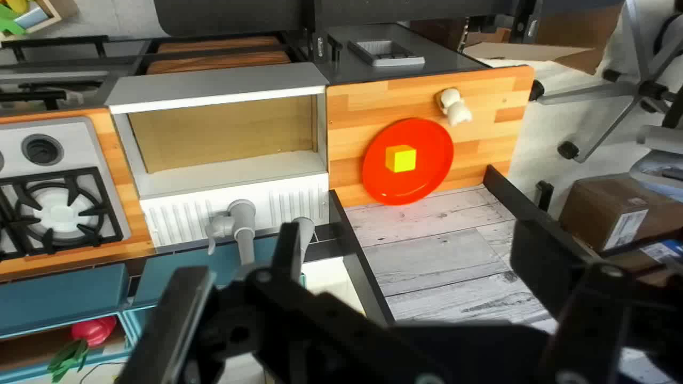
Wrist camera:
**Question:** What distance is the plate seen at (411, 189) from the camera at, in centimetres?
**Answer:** 80.0 cm

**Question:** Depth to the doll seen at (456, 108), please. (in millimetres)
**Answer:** 716 mm

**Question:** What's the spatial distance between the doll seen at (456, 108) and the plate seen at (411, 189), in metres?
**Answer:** 0.182 m

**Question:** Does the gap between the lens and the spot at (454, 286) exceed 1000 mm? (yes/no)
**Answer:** no

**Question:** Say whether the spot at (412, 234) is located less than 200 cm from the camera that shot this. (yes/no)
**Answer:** yes

